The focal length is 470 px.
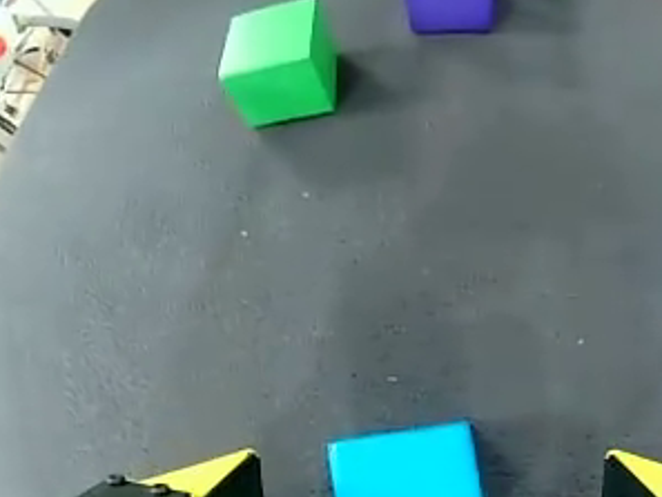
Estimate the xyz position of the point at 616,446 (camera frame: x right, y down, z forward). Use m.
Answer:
(0.071, 0.051, 0.097)

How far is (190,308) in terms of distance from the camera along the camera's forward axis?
14.6cm

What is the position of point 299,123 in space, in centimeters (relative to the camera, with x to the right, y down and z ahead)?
(-1.2, -4.3, 15.8)

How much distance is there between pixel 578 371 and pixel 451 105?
0.298ft

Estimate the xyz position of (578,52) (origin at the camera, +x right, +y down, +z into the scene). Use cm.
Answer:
(8.2, -7.2, 14.0)

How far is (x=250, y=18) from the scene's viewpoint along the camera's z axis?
143 mm

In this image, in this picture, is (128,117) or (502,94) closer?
(502,94)

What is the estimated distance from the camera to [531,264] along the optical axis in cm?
12.0

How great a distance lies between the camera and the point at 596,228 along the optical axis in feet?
0.386

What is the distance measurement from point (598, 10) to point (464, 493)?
174 millimetres

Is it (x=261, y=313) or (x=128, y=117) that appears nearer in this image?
(x=261, y=313)

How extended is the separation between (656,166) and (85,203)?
21.1 centimetres

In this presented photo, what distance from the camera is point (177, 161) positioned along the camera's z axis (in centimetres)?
16.9

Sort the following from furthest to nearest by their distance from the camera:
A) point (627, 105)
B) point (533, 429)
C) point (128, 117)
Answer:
point (128, 117)
point (627, 105)
point (533, 429)

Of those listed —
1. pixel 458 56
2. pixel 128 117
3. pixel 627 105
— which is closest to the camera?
pixel 627 105

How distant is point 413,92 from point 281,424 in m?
0.111

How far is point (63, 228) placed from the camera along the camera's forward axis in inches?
7.06

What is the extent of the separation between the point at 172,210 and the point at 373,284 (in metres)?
0.079

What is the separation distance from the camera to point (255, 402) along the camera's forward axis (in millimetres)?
129

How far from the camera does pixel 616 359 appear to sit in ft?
0.342

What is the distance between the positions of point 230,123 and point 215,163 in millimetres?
17

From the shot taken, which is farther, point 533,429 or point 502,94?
point 502,94

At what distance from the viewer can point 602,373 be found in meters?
0.104
